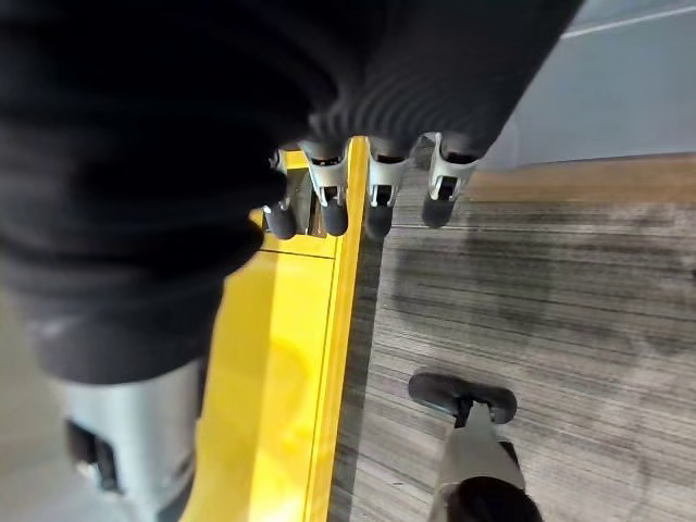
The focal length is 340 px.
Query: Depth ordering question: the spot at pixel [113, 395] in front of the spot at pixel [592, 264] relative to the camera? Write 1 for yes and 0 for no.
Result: 1
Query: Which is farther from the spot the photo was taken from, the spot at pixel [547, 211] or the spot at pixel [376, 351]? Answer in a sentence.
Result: As for the spot at pixel [547, 211] and the spot at pixel [376, 351], the farther away is the spot at pixel [376, 351].
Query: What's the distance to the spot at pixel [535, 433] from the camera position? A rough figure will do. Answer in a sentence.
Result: The z-distance from the camera to the spot at pixel [535, 433] is 57 centimetres.
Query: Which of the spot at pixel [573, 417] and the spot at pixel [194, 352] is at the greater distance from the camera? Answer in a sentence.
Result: Of the spot at pixel [573, 417] and the spot at pixel [194, 352], the camera is farther from the spot at pixel [573, 417].
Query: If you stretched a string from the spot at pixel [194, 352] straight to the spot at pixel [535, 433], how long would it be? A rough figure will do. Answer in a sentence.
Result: A straight line from the spot at pixel [194, 352] to the spot at pixel [535, 433] would be 67 centimetres long.
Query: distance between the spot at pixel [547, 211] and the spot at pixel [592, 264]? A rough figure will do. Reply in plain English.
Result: Straight-line distance, the spot at pixel [547, 211] to the spot at pixel [592, 264]: 10 centimetres.
